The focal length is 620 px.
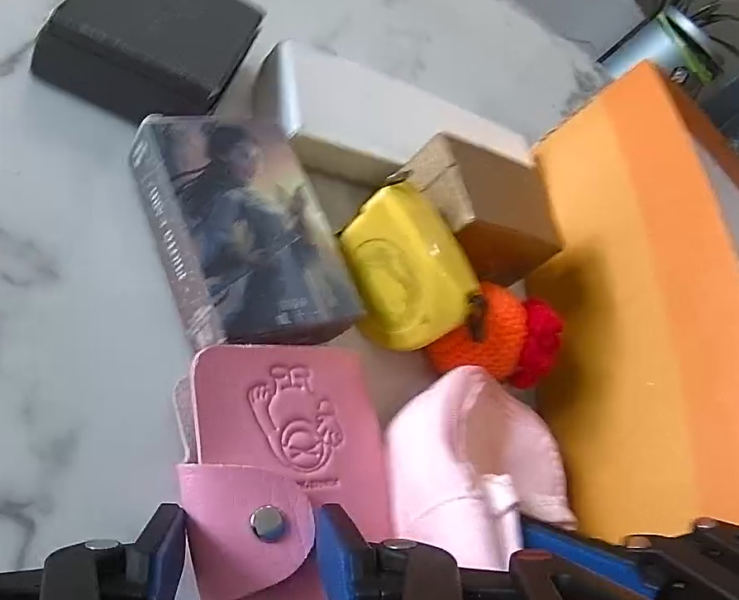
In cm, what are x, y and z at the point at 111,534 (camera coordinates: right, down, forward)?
(-7.1, 6.5, 15.1)

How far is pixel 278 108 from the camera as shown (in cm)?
24.0

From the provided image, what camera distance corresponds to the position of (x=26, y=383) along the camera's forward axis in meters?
0.156

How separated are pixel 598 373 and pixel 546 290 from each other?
6.1cm

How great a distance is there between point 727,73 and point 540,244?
2.668 metres

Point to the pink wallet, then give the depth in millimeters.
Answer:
(283, 473), 162 millimeters

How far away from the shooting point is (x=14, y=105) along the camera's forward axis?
0.639ft

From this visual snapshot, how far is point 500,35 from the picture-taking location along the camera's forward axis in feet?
1.611

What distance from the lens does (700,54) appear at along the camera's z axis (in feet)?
5.230

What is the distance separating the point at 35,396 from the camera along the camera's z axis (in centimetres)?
15.6

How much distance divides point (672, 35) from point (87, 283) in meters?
1.927

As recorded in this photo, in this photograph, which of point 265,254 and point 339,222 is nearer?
point 265,254

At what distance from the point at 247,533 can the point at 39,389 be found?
0.247 ft

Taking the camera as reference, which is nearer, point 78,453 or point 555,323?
point 78,453

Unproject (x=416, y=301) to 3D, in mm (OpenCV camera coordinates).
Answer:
(16, 0, 215)

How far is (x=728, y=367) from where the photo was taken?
20.1 centimetres

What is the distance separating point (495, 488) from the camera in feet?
0.574

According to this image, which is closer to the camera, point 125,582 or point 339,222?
point 125,582
